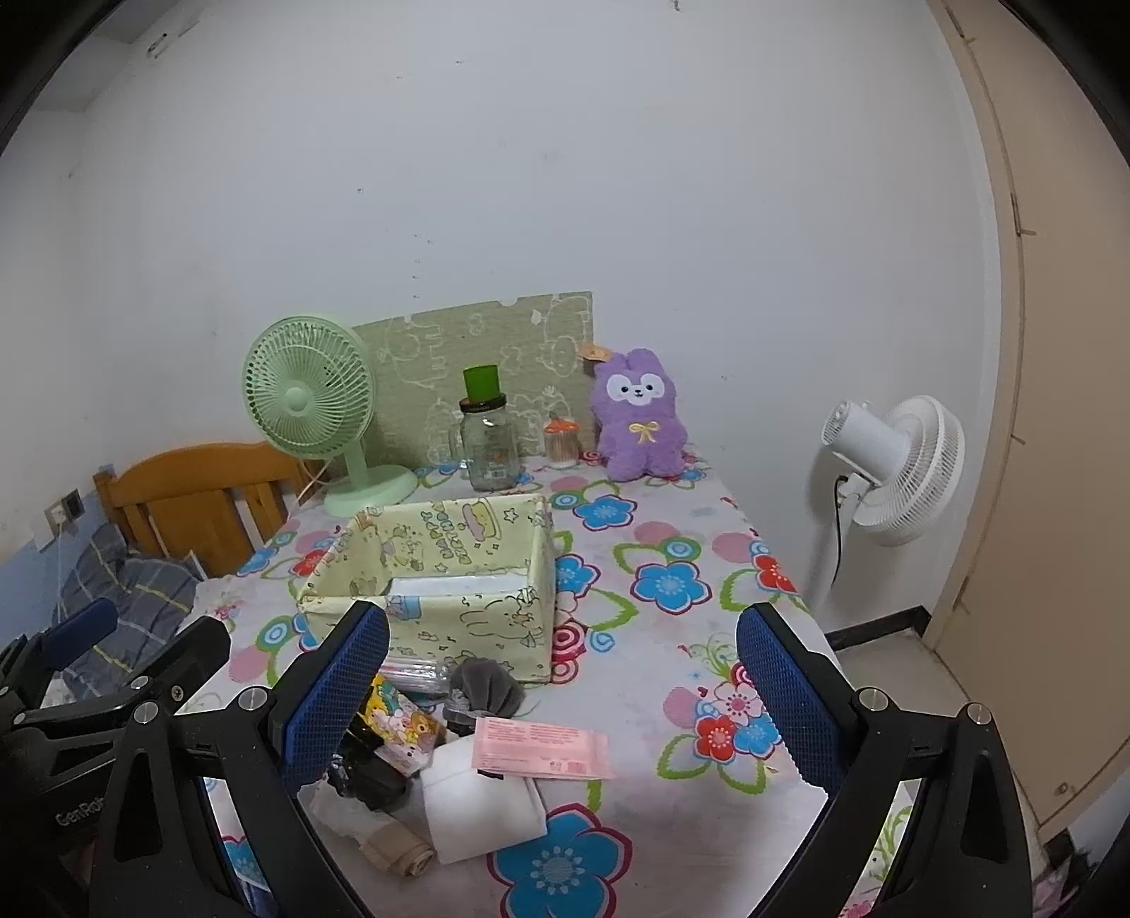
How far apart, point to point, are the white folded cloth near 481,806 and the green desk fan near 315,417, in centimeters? The vector from the white folded cloth near 481,806 to the green desk fan near 315,417 has a length of 52 cm.
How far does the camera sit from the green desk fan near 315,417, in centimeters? The camera is separated from the green desk fan near 315,417 by 53 cm.
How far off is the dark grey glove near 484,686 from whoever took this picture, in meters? The range from the camera to the dark grey glove near 484,686 is 0.28 m.
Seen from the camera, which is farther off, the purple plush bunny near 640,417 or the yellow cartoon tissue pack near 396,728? Measured from the camera, the farther of the purple plush bunny near 640,417 and the yellow cartoon tissue pack near 396,728 is the purple plush bunny.
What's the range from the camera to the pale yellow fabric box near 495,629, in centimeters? The depth of the pale yellow fabric box near 495,629 is 30 cm.
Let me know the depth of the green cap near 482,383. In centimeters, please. The green cap near 482,383 sits 61 cm from the camera.
